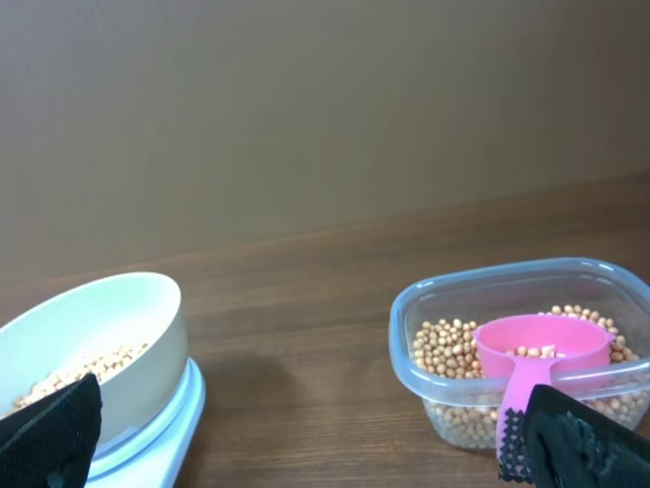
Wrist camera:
What's the fingertip-to-target distance if the target is the bowl @ 72,355 (cm)? 36.5cm in a straight line.
